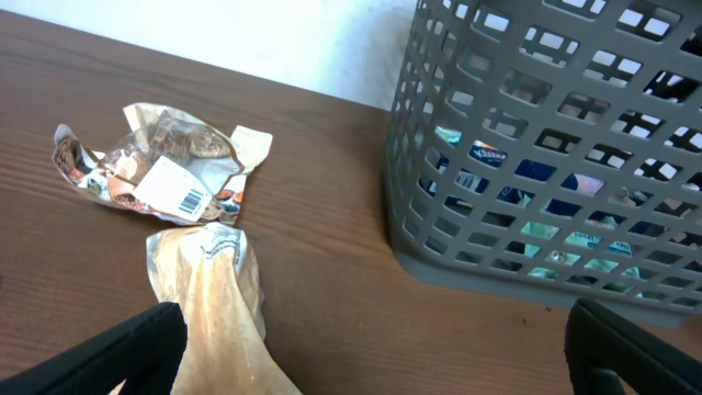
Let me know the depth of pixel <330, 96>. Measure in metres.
Estimated at 0.598 m.
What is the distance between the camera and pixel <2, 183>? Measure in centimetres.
I'd say 28.3 cm.
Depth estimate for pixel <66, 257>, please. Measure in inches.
Close to 9.8 in.
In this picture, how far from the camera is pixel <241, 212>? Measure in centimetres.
Looks like 33.1 cm.
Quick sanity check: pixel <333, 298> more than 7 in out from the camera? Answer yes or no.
yes
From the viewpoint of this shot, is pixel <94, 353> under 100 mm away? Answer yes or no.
yes
